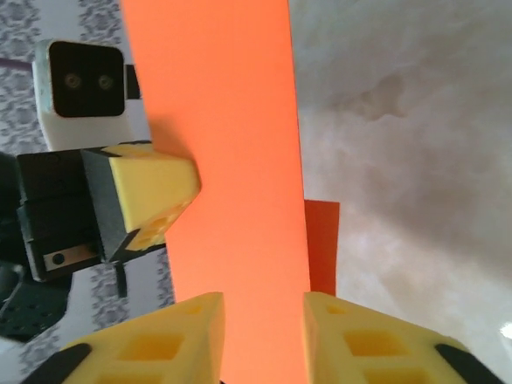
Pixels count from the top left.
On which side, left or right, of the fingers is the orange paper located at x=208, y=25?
Pretty sure it's left.

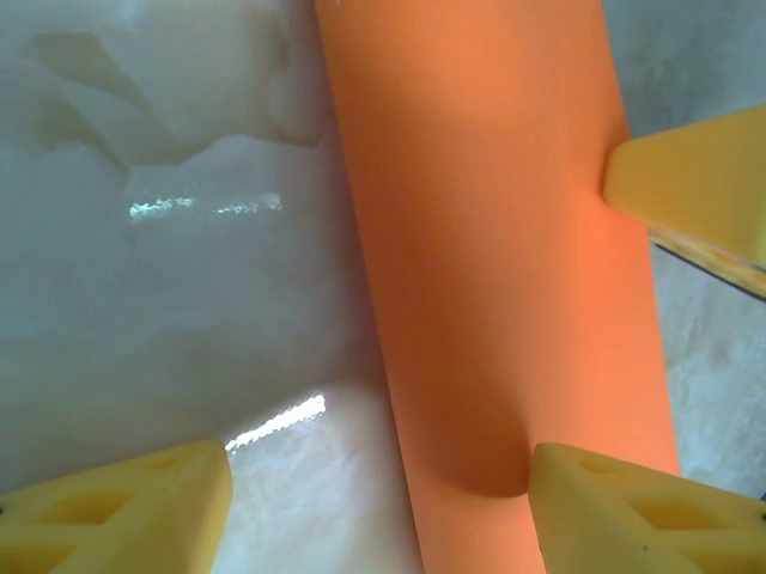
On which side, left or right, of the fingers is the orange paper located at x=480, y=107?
Pretty sure it's right.

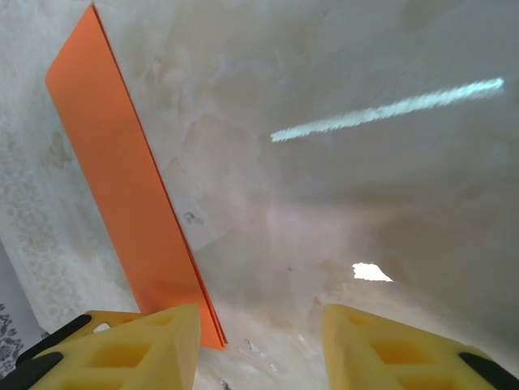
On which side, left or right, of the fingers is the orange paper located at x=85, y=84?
Pretty sure it's left.

